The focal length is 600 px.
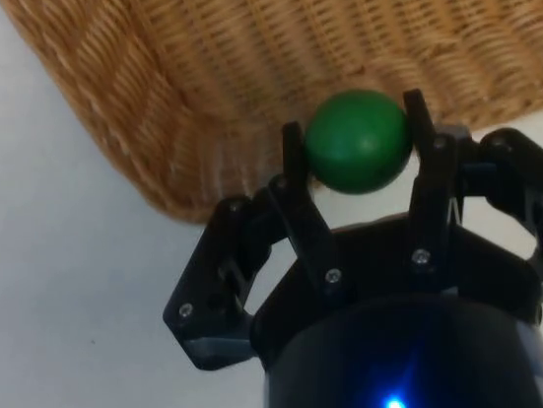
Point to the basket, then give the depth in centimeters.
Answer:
(263, 77), 33.5 centimeters

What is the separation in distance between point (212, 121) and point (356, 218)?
0.395ft

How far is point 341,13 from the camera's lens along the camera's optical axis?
0.317 m

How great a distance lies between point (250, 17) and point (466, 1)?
0.114m

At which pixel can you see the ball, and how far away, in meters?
(357, 142), 0.195 meters

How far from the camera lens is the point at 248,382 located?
0.499m

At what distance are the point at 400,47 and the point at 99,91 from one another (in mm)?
160

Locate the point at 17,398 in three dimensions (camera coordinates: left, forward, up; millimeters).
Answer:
(209, 500, -161)

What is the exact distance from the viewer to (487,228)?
0.411 meters

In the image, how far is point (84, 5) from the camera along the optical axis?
28.8 centimetres

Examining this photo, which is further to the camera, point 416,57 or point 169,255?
point 169,255

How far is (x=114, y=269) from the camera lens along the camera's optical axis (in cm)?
42.5

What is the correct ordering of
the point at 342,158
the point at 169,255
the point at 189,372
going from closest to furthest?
the point at 342,158
the point at 169,255
the point at 189,372

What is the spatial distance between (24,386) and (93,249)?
160mm

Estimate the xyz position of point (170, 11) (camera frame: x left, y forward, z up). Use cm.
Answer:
(5.2, 31.3, 9.9)

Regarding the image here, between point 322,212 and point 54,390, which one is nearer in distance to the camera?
point 322,212

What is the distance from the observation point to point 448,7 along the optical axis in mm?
318

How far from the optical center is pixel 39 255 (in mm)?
418

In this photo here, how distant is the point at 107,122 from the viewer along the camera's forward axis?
0.966 ft
